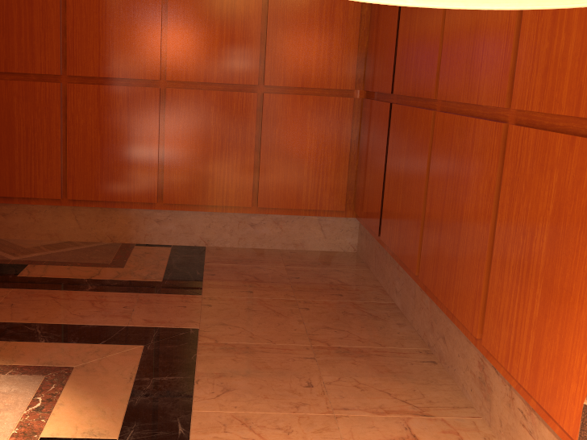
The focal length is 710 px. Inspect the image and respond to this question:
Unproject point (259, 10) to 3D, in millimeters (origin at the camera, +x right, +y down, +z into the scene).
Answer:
(-218, -1324, 4512)

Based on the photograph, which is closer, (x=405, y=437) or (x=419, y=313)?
(x=405, y=437)

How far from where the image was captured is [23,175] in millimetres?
4567

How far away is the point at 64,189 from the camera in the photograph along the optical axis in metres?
4.64

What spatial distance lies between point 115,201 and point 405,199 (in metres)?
2.04

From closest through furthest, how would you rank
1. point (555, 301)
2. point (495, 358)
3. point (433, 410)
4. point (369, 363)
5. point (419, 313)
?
point (555, 301) → point (495, 358) → point (433, 410) → point (369, 363) → point (419, 313)

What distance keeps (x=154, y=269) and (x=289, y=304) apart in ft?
3.09

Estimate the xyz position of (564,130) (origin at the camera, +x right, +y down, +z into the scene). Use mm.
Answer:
(745, -248, 2023)

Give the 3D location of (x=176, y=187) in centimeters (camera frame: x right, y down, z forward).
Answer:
(-77, -22, 468)

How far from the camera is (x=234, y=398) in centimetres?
259

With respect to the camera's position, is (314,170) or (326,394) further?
(314,170)

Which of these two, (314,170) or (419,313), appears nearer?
(419,313)

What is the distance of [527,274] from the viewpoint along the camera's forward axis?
85.0 inches

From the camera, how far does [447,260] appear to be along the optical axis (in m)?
2.88

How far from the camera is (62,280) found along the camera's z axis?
386 cm

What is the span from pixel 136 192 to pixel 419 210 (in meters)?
2.11

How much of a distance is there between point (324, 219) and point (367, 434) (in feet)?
8.47

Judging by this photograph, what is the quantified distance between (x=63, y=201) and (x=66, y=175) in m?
0.17

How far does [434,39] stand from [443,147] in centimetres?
53

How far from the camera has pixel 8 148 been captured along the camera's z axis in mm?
4524

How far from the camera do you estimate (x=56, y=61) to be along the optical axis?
4.45 meters

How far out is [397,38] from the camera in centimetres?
401

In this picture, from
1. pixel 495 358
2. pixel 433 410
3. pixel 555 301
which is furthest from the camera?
pixel 433 410
